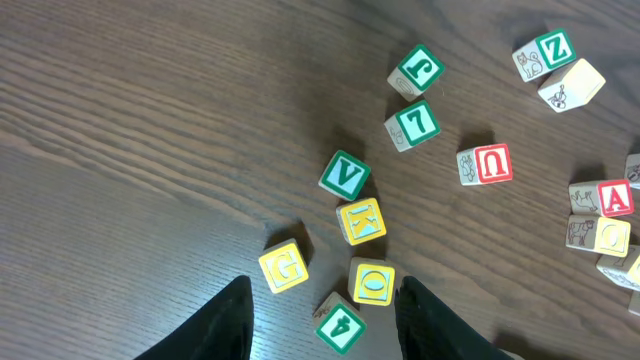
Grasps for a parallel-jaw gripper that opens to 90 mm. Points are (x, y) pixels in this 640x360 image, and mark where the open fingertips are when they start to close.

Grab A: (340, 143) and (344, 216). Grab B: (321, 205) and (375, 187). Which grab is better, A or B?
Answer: B

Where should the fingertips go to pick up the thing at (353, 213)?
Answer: [[318, 205], [377, 185]]

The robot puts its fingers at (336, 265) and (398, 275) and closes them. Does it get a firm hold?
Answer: Yes

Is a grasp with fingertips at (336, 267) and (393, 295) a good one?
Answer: Yes

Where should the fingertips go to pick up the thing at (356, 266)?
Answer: [[323, 264], [410, 279]]

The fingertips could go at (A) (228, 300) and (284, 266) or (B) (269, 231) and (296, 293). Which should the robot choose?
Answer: B

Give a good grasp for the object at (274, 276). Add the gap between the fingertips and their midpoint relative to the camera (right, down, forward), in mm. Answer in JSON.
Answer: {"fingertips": [[254, 274], [314, 248]], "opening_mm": 53, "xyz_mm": [-31, 66, 267]}

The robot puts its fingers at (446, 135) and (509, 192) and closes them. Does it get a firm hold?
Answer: Yes

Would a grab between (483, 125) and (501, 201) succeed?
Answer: Yes

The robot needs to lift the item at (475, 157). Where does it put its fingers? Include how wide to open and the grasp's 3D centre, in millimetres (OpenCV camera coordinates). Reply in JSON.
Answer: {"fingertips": [[438, 147], [513, 186]], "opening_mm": 78, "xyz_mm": [136, -12, 286]}

